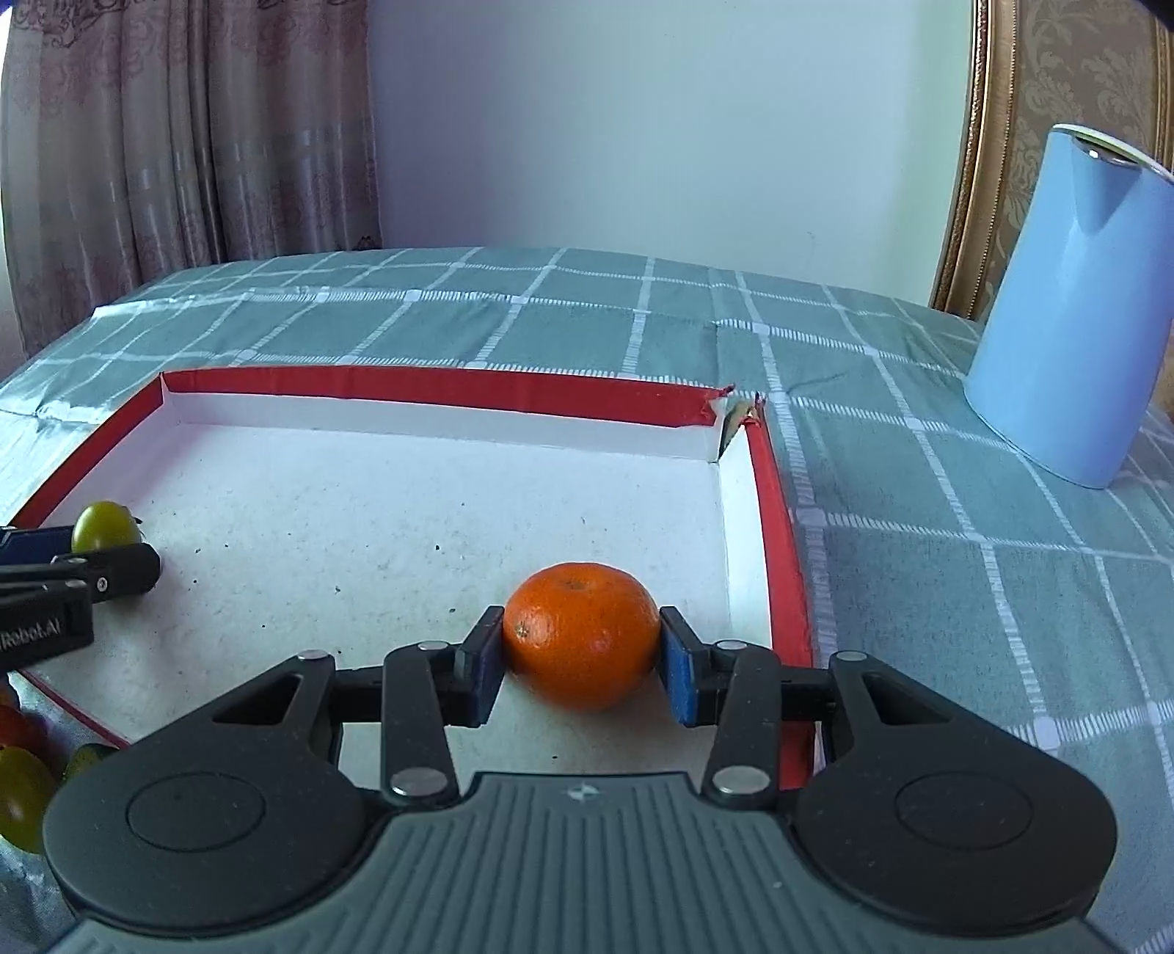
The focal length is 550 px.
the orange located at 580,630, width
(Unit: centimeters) roughly 3.5cm
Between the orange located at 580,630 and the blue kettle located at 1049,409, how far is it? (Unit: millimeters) About 345mm, straight-line.
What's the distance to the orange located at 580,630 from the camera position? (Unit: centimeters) Approximately 11.6cm.
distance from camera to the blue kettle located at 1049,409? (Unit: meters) That's 0.256m.
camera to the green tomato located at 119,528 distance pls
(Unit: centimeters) It's about 16.2cm away.
